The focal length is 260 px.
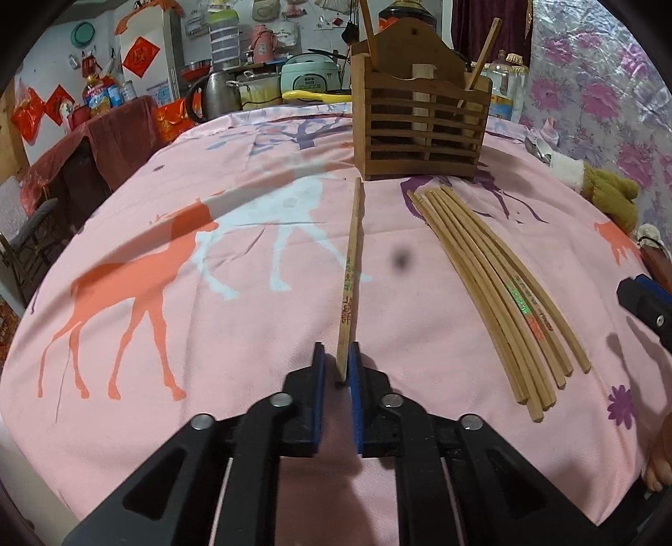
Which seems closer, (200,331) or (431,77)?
(200,331)

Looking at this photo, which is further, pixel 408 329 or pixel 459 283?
pixel 459 283

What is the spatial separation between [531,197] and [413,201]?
18.3 cm

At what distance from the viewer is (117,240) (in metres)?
0.201

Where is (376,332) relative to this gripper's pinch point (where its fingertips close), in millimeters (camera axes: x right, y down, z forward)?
(21, -10, 6)

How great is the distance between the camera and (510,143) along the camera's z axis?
1.395 feet

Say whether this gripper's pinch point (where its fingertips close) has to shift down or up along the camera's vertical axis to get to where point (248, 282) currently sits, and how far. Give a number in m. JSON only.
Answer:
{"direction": "up", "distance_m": 0.037}

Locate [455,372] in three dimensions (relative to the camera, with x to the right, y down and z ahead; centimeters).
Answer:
(6.1, 4.5, 11.9)

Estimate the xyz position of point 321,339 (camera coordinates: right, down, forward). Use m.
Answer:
(-0.009, 0.028, 0.135)

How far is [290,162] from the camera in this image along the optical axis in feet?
0.925

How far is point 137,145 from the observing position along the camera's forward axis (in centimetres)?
119.4

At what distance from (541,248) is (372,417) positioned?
220 millimetres

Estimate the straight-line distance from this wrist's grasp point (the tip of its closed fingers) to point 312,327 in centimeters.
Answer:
2.0

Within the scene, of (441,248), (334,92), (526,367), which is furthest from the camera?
(334,92)

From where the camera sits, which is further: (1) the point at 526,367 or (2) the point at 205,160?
(2) the point at 205,160

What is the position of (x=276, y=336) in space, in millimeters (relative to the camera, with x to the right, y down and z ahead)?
(-33, 27, 136)

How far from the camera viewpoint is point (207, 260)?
17.9 centimetres

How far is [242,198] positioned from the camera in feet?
0.748

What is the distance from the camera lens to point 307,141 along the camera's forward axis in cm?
34.1

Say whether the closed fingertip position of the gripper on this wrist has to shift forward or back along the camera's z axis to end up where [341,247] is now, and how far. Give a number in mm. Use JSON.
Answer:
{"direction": "forward", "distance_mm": 54}

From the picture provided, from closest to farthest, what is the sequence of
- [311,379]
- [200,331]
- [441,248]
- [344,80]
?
[311,379] → [200,331] → [441,248] → [344,80]

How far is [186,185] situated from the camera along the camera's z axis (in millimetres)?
271

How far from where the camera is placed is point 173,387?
11.2 centimetres

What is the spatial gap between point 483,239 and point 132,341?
0.273 m

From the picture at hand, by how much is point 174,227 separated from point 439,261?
225 millimetres

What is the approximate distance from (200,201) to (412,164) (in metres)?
0.217

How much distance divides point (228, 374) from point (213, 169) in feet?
0.973
